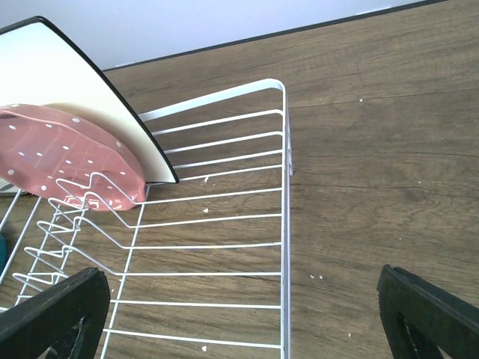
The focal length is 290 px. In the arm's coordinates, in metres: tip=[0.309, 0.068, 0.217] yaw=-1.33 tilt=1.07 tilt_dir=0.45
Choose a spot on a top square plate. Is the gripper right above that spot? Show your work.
Top square plate: at (46, 71)
Spot straight below the gripper: (323, 342)
Error right in the picture: about -0.201 m
Error up in the picture: about 0.212 m
Picture right, in the arm's axes = (cos(yaw), sin(yaw)) = (cos(-1.33), sin(-1.33)) = (0.238, -0.971)
Picture up, in the arm's axes = (-sin(yaw), cos(yaw)) = (0.971, 0.238)
Move = error right * picture right + error up * picture up = -0.201 * (0.238, -0.971) + 0.212 * (0.971, 0.238) = (0.158, 0.246) m
Goal = tip + move = (0.309, 0.068) + (0.158, 0.246) = (0.467, 0.314) m
Distance to move = sqrt(0.158^2 + 0.246^2) = 0.292 m
Lined up (within 0.02 m)? 0.292 >= 0.02, so no
